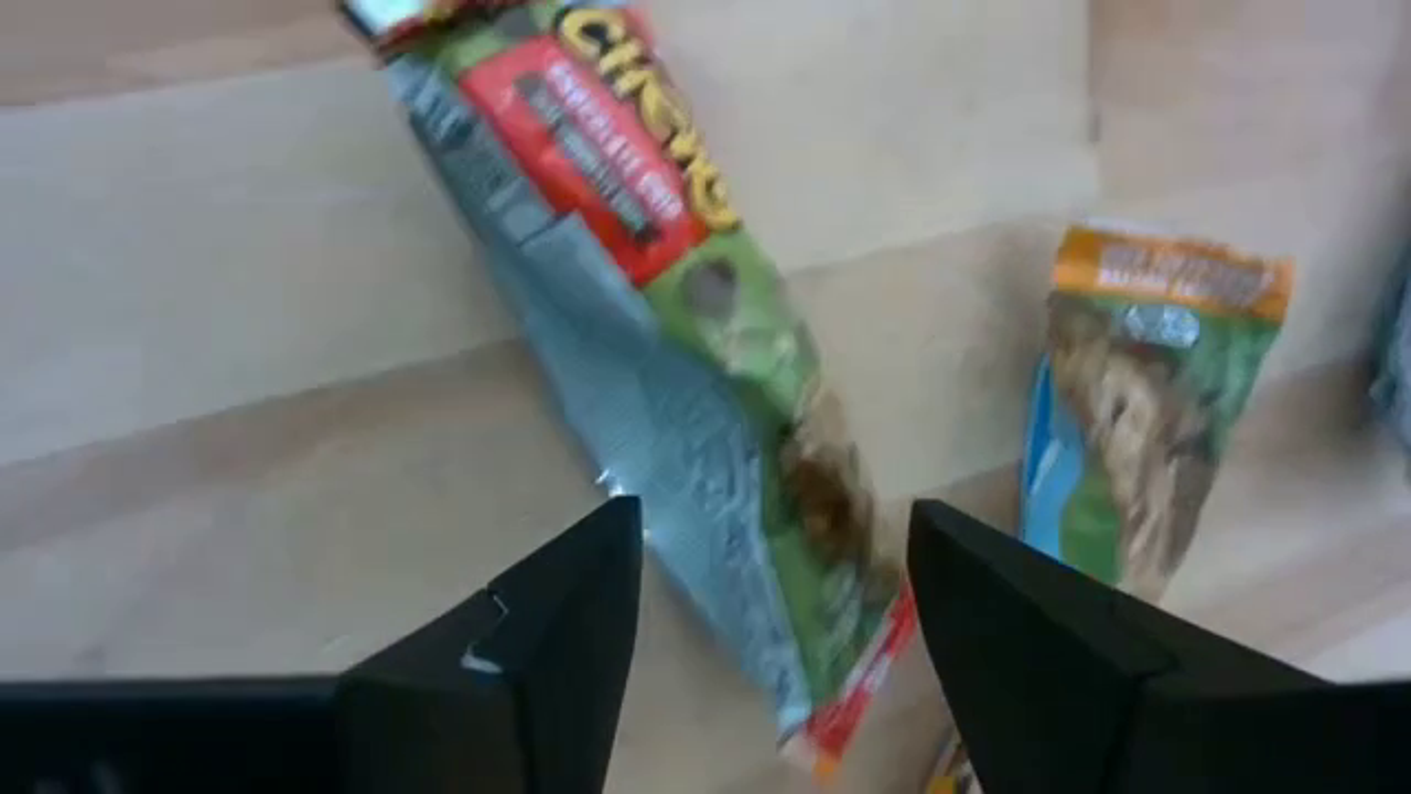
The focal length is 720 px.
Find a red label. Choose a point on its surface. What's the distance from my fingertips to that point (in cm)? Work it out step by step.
Where the fingertips would meet: pixel (777, 529), depth ~ 11.0 cm
Red label: pixel (591, 159), depth ~ 8.3 cm
Ahead = object depth - fingertip depth = 8.3 - 11.0 = -2.7 cm
Right of the fingertips ~ -2.4 cm
Down from the fingertips ~ -4.8 cm
Distance = sqrt(ahead**2 + right**2 + down**2) = sqrt((-2.7)**2 + (-2.4)**2 + (-4.8)**2) = 6.0 cm
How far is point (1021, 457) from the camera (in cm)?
14.0
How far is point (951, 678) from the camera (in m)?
0.090
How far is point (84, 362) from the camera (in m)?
0.096
